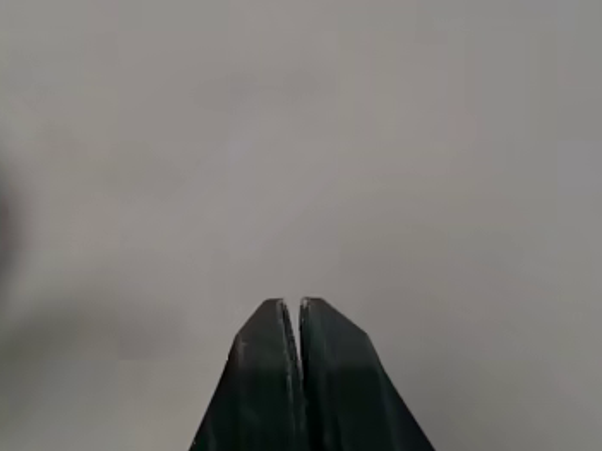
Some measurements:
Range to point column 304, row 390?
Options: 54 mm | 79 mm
79 mm
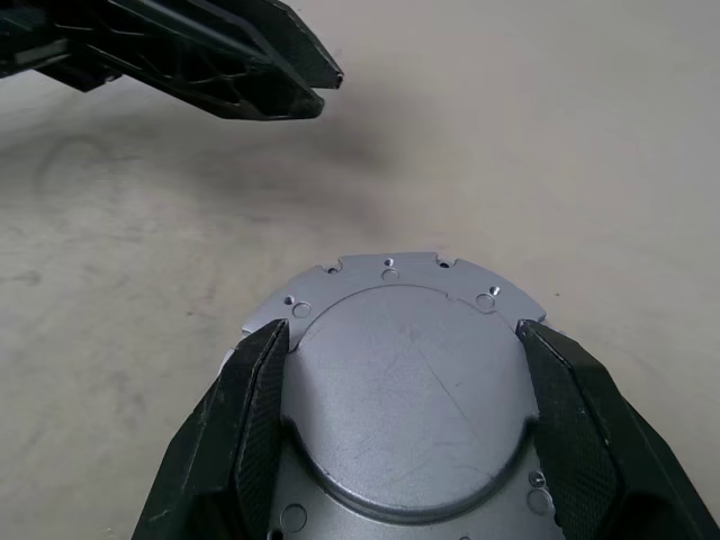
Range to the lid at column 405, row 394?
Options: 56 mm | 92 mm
92 mm
